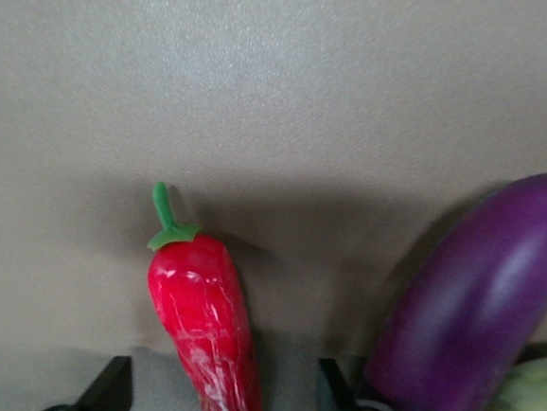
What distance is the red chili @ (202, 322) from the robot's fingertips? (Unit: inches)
About 2.0 inches.
